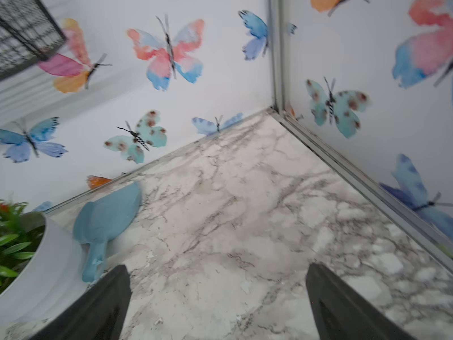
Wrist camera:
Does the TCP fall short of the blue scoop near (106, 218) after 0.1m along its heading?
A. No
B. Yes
B
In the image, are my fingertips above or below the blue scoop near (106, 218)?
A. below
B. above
A
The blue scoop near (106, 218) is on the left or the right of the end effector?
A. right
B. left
B
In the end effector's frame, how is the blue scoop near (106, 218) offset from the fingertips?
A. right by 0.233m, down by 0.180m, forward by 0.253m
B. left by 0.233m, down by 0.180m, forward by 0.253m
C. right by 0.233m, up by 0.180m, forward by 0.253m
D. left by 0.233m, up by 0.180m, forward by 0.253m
B
